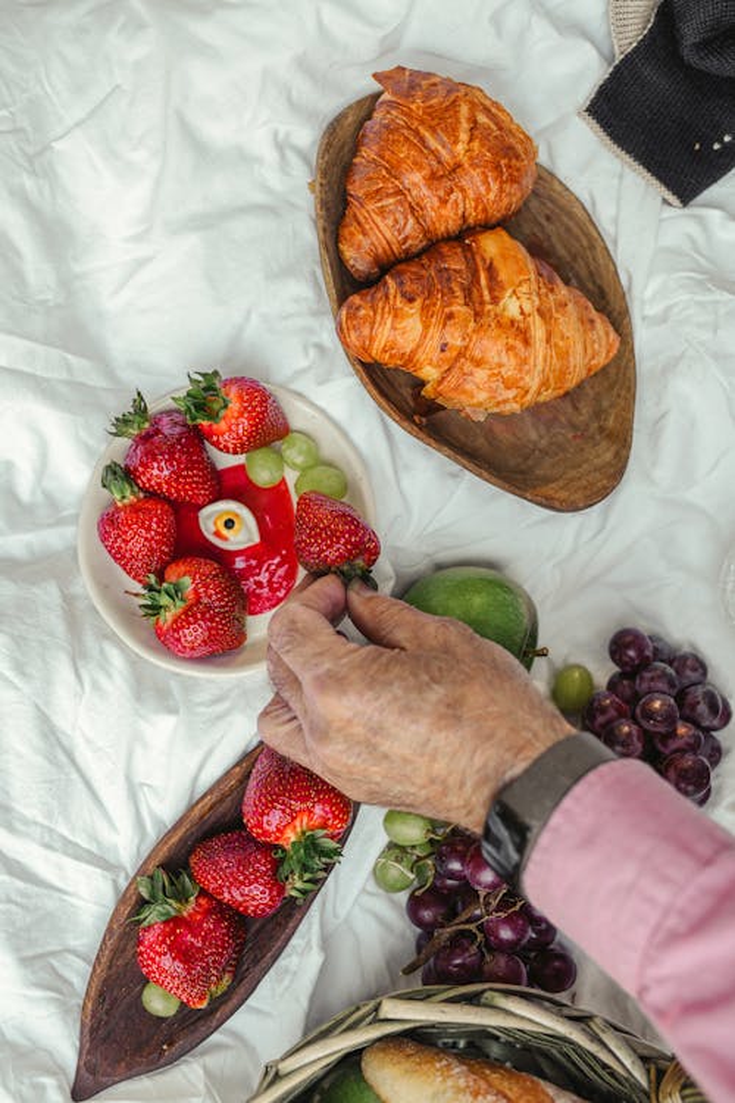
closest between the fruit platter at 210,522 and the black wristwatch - the black wristwatch
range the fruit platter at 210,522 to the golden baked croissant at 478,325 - 6 in
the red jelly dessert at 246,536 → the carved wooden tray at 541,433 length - 6 in
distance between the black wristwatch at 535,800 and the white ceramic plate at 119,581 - 10 in
